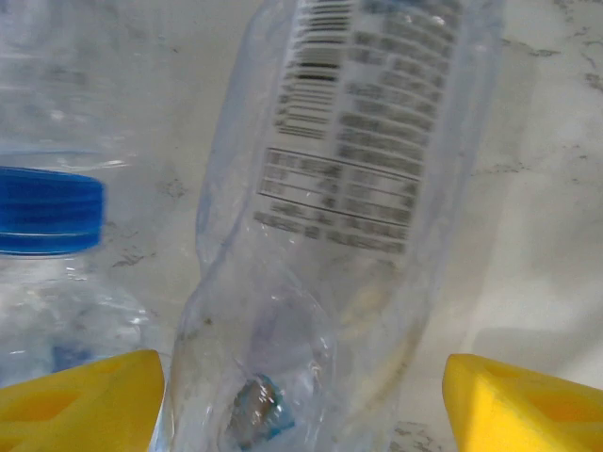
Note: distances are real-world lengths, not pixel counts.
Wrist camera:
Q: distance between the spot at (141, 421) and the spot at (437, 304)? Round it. Around 0.09 metres
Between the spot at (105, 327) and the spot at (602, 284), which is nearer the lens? The spot at (602, 284)
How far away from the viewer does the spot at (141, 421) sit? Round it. Around 0.08 metres
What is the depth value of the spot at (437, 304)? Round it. Around 0.11 metres
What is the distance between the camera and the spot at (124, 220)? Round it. Around 0.13 metres
